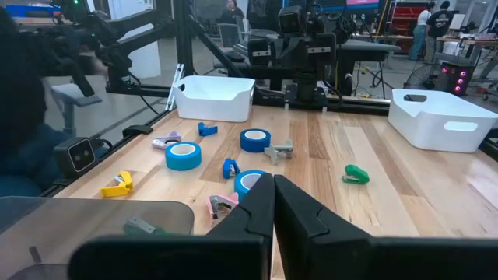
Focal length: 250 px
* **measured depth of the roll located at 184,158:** 42.1 centimetres
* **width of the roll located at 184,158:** 5.8 centimetres
